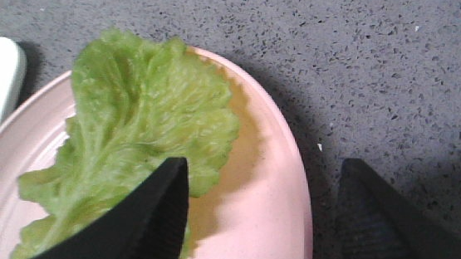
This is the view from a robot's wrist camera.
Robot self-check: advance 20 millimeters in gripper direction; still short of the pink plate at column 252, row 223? Yes
